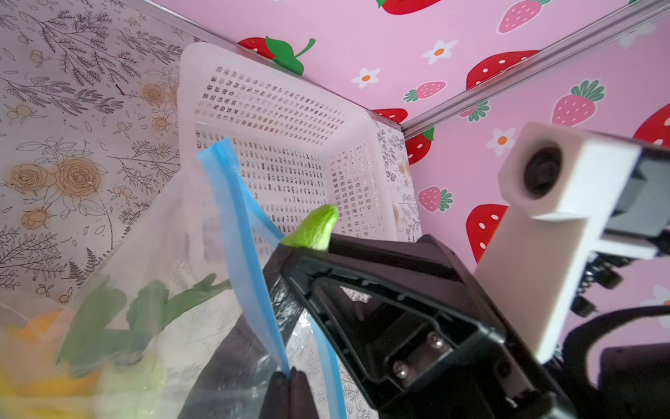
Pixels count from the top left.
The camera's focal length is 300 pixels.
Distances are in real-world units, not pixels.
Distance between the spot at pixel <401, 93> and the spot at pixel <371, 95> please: 7.6 cm.
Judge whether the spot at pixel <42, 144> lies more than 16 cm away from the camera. Yes.
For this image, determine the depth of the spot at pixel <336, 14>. 52.7 cm.
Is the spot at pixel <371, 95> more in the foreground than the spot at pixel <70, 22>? No.
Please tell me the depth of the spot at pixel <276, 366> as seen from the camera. 13.0 cm.
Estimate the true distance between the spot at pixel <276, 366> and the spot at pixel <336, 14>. 54.5 cm.
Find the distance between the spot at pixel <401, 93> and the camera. 78.5 cm.
